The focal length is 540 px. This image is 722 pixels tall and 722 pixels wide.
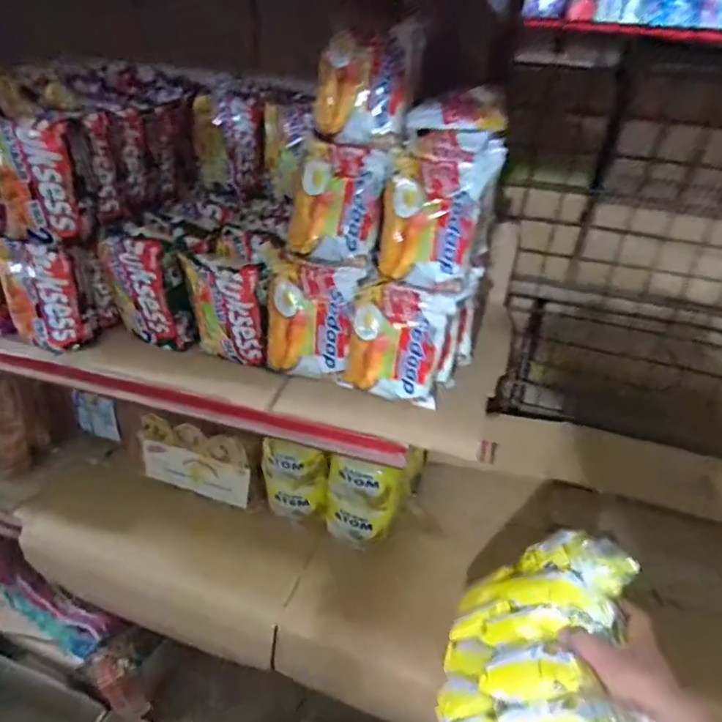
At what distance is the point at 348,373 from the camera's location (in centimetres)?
56.6

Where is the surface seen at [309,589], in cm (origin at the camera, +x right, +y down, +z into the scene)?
(-7.9, 34.9, 82.3)

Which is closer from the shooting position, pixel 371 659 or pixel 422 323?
pixel 422 323

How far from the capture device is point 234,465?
89.2 centimetres

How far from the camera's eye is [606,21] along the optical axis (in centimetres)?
71.0

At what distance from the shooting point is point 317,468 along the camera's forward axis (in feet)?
2.71

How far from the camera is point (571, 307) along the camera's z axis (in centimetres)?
85.1

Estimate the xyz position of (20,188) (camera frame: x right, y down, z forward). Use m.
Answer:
(-0.346, -0.176, 0.548)

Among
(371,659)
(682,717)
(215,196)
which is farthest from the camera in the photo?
(371,659)

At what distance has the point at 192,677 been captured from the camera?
3.283ft

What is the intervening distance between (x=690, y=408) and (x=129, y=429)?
38.23 inches

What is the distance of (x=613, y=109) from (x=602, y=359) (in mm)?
390

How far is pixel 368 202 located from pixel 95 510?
72.0 centimetres

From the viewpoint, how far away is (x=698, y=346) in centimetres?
82.0

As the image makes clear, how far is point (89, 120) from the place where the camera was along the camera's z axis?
1.818 feet

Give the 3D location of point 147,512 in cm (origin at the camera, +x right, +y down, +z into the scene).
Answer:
(-36.8, 26.0, 92.6)

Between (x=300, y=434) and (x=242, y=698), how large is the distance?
0.72 m

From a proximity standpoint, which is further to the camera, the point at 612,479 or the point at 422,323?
the point at 612,479

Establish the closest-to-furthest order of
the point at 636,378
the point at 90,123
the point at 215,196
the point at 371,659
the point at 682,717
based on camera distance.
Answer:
the point at 682,717 < the point at 90,123 < the point at 215,196 < the point at 371,659 < the point at 636,378

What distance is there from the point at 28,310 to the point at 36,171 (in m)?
0.15

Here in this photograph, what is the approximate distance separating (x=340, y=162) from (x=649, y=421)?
71.9 centimetres

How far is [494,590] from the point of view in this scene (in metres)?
0.64

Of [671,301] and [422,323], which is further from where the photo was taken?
[671,301]
